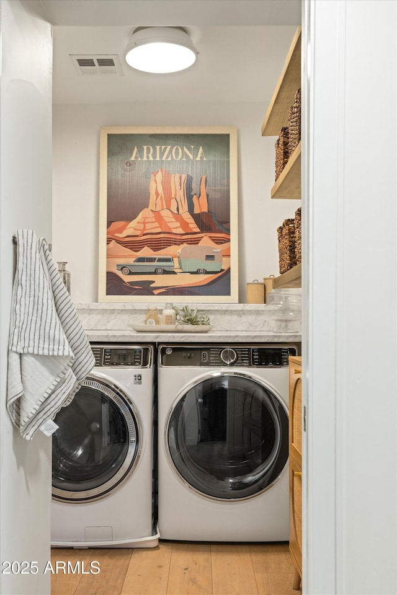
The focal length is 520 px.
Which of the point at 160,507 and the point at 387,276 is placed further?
the point at 160,507

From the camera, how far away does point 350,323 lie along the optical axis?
119cm

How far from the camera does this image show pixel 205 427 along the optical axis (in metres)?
2.44

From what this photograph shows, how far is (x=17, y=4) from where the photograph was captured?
1.39 m

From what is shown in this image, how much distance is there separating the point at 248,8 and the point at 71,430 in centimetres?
187

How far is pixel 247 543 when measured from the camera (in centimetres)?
250

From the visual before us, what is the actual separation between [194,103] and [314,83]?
7.63ft

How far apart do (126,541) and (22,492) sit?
1.17 meters

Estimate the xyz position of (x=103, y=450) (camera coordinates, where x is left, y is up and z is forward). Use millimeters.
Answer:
(443, -711, 2428)

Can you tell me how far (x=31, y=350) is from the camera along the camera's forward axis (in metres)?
1.38

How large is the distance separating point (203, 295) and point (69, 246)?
0.92 m

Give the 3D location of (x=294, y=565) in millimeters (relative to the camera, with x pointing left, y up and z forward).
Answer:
(-374, -1041, 2025)

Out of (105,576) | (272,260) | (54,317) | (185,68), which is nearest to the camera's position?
(54,317)

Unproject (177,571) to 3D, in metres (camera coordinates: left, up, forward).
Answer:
(0.09, -1.17, 2.23)

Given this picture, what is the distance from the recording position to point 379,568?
3.83 ft

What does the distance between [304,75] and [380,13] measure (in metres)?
0.21

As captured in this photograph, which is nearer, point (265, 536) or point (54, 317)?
point (54, 317)

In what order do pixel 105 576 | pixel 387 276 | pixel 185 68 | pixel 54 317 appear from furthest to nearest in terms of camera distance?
pixel 185 68
pixel 105 576
pixel 54 317
pixel 387 276

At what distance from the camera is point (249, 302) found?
128 inches

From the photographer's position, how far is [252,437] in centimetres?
244

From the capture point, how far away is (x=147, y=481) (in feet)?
8.00

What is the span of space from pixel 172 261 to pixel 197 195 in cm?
45

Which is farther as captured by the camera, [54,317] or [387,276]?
[54,317]
